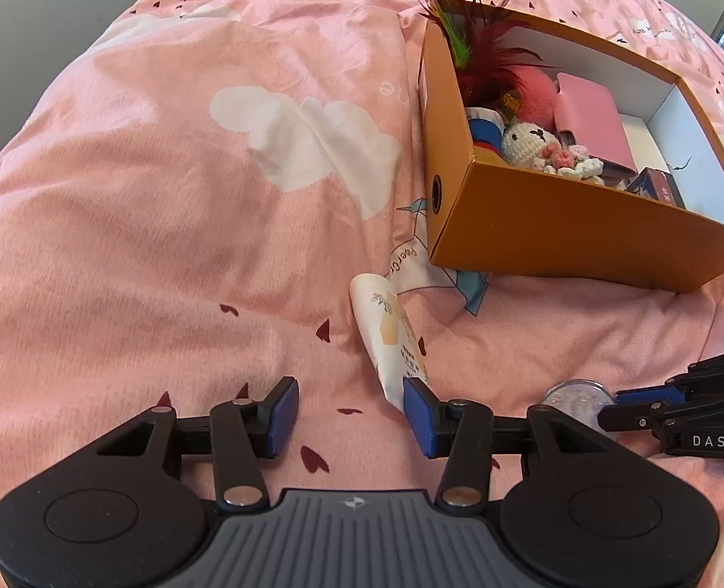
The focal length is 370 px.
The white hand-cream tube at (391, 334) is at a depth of 0.197 m.
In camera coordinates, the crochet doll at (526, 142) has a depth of 0.262 m.
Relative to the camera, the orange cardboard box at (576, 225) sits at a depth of 0.206 m.
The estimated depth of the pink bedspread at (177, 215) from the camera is 0.168 m.
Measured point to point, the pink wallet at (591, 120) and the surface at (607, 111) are 0.033 m apart.
